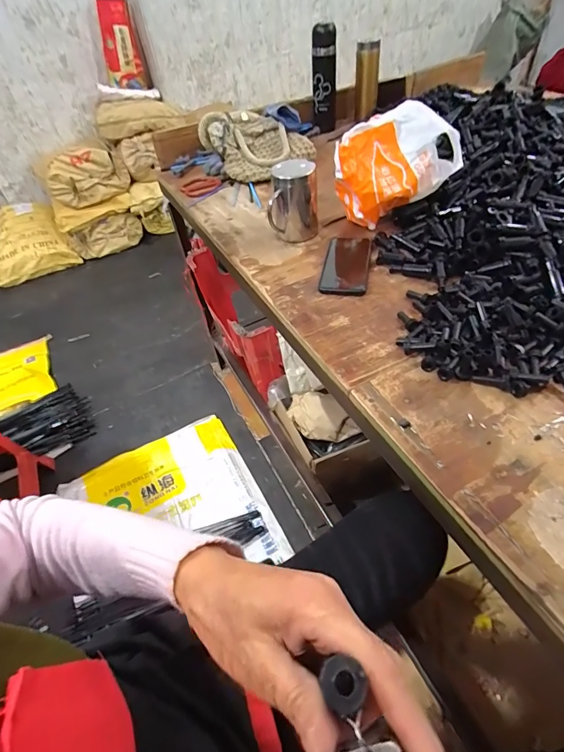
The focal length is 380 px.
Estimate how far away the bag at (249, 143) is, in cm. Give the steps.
Edges: (205, 149), (312, 143)
Physical size ≈ 26.1 cm
Size in pixels = √((312 − 205)² + (149 − 143)²) = 107 px
Depth = focal length × physical size ÷ size in pixels = 380 × 26.1 ÷ 107 = 92.7 cm
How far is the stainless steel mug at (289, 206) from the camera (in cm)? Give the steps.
Edges: (290, 159), (293, 243)
Physical size ≈ 15.2 cm
Size in pixels = √((293 − 290)² + (243 − 159)²) = 84 px
Depth = focal length × physical size ÷ size in pixels = 380 × 15.2 ÷ 84 = 68.8 cm
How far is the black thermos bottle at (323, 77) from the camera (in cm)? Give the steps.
Edges: (323, 22), (323, 133)
Physical size ≈ 29.6 cm
Size in pixels = 133 − 22 = 111 px
Depth = focal length × physical size ÷ size in pixels = 380 × 29.6 ÷ 111 = 101.3 cm
